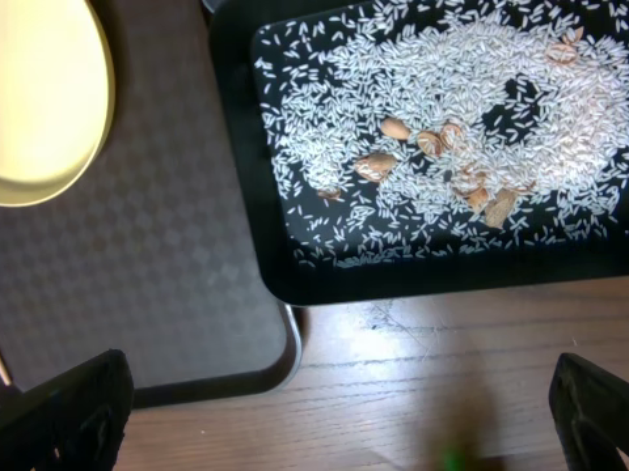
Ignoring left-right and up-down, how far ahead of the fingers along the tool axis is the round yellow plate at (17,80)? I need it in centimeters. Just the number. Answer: 24.5
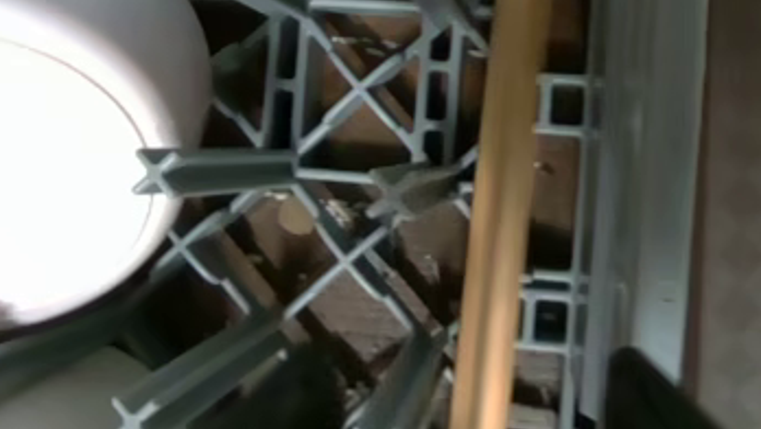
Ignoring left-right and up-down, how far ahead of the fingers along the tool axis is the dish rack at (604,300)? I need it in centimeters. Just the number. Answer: 7.1
